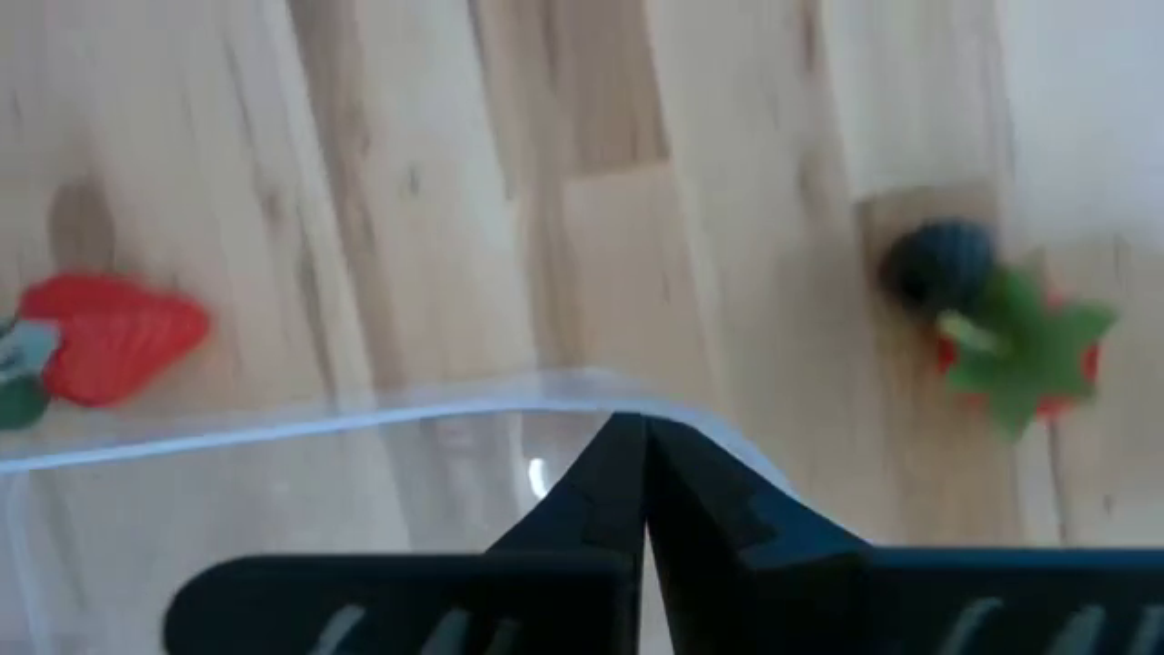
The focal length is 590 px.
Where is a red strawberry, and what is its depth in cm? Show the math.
Pixel: (131, 326)
Edge pixels: (98, 276), (140, 388)
Size in the image = √((140 − 98)² + (388 − 276)²) = 120 px
Actual size ≈ 3.1 cm
Distance = focal length × actual size ÷ size in the image = 590 × 3.1 ÷ 120 = 15.2 cm
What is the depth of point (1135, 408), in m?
0.158
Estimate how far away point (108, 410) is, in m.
0.152
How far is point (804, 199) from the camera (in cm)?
15.1
